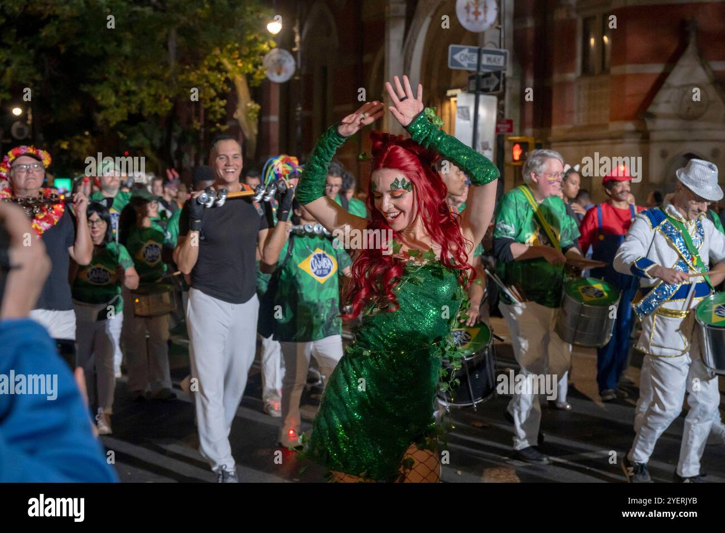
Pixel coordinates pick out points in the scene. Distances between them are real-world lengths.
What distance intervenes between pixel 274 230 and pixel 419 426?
2.70m

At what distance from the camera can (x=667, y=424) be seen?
18.4 ft

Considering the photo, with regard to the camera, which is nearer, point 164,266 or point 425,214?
point 425,214

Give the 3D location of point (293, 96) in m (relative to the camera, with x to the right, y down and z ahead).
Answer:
(-2.36, -5.82, 30.83)

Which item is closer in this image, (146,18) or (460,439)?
(460,439)

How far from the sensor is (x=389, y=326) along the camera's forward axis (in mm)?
3557

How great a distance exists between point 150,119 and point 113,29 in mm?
5123

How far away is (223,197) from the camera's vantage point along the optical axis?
5.69m

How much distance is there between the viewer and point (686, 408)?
7914 mm

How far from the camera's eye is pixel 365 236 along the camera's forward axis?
3.79 meters

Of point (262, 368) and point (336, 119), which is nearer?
point (262, 368)

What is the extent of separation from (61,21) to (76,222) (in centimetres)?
1482

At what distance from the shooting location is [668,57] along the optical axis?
18828 millimetres

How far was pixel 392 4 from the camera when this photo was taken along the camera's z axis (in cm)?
2384

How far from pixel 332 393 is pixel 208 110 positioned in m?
24.9

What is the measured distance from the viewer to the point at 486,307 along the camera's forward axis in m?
10.2

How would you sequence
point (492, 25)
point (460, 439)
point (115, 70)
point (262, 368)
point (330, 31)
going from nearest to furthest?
1. point (460, 439)
2. point (262, 368)
3. point (492, 25)
4. point (115, 70)
5. point (330, 31)

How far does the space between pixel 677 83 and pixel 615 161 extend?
2.53 meters

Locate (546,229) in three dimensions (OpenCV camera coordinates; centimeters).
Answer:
(136, -27, 667)

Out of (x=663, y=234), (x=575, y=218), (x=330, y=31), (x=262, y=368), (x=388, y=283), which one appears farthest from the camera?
(x=330, y=31)

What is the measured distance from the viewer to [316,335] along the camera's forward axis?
662cm

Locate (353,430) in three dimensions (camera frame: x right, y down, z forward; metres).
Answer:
(-0.04, 0.64, 3.54)

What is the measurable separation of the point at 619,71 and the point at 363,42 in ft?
28.1
